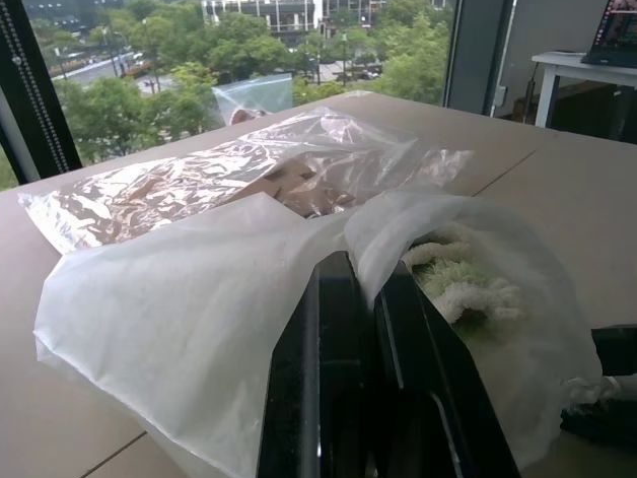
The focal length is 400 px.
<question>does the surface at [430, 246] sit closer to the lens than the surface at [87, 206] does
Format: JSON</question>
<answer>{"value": true}</answer>
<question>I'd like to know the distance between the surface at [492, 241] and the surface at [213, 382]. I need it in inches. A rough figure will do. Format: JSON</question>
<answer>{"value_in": 3}</answer>
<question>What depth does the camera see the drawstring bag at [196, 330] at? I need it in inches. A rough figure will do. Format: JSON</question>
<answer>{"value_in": 4}</answer>
